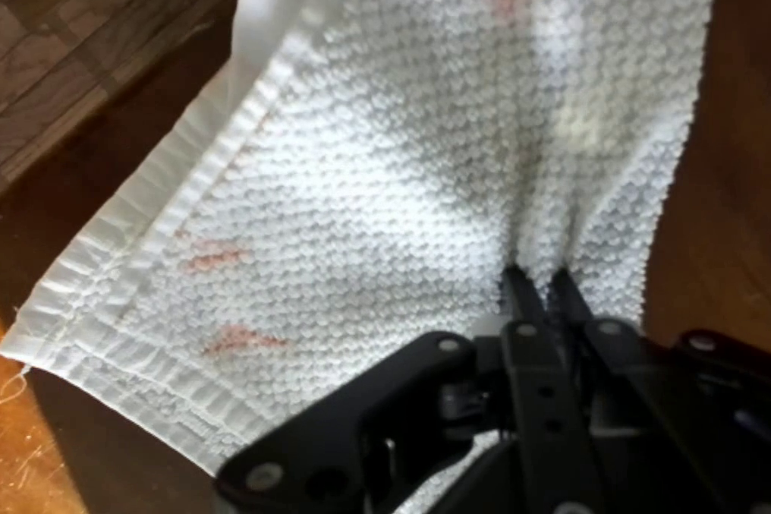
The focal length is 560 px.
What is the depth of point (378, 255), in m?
0.166
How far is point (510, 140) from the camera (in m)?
0.152
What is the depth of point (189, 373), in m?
0.178
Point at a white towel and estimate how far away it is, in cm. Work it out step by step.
Position in the image: (445, 144)
Endpoints: (26, 304), (701, 60)
Size in the image = √((701 - 26)² + (304 - 60)²) = 718 px
Real size ≈ 20.1 cm
Depth = focal length · real size / size in the image = 560 · 20.1 / 718 = 15.7 cm
